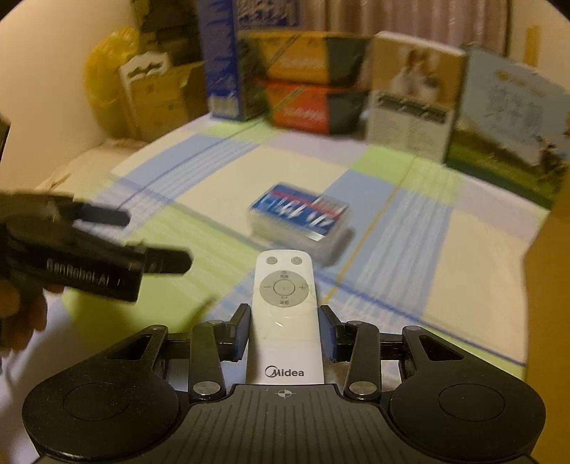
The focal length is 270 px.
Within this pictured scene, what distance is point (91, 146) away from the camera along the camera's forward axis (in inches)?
47.85

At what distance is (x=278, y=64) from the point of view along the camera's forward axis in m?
0.343

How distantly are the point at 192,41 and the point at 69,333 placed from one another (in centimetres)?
196.3

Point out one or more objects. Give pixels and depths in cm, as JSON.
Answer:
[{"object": "checked tablecloth", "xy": [463, 285], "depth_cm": 19.9}]

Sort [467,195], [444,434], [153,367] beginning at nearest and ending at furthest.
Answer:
[444,434] → [153,367] → [467,195]

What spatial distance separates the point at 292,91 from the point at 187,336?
0.388m

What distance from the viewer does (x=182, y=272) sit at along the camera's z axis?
17.1 centimetres

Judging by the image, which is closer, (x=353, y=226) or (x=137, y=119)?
(x=353, y=226)

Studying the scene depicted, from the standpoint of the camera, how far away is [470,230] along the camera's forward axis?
0.246 meters

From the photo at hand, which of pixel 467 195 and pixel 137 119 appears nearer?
pixel 467 195

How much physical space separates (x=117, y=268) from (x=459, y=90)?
415 mm

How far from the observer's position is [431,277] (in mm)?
207

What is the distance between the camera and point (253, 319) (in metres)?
0.133

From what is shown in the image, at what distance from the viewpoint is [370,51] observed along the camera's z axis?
29.6cm

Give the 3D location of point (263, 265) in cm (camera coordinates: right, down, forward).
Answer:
(-1.3, 1.1, 15.8)

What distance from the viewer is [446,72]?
25.2 cm

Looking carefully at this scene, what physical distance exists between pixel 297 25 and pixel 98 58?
47.30 inches

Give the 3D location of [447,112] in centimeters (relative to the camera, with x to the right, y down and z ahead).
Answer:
(22.9, -19.0, 29.1)
